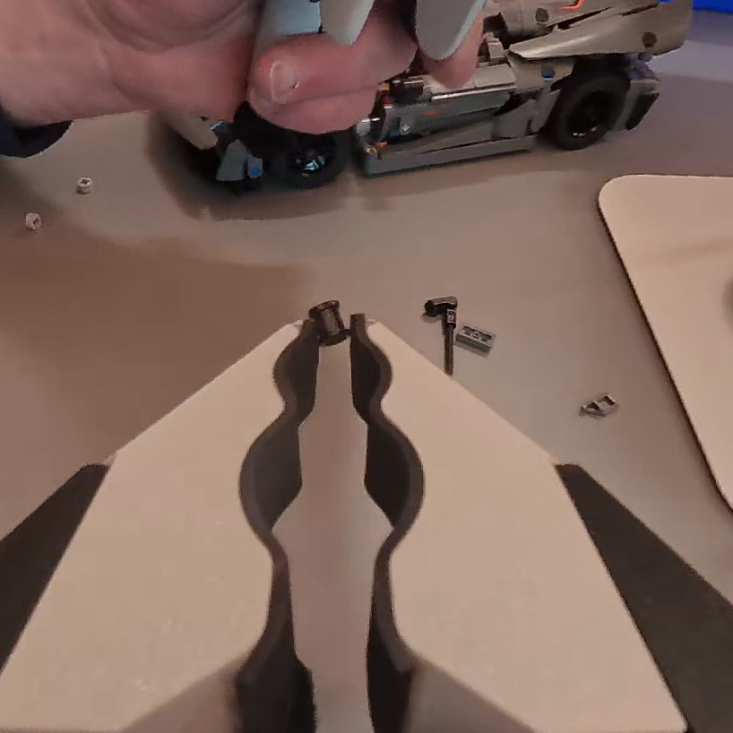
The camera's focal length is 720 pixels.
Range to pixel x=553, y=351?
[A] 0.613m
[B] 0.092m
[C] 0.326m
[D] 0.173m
[C] 0.326m
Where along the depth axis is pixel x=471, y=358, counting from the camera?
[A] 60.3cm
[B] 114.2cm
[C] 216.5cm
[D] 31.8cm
[D] 31.8cm
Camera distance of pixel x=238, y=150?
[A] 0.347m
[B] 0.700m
[A] 0.347m
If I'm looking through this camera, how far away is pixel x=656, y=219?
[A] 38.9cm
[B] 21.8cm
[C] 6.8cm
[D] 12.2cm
[A] 38.9cm
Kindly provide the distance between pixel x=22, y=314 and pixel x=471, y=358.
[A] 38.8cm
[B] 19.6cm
[B] 19.6cm
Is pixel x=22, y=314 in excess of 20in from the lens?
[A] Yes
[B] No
[B] No
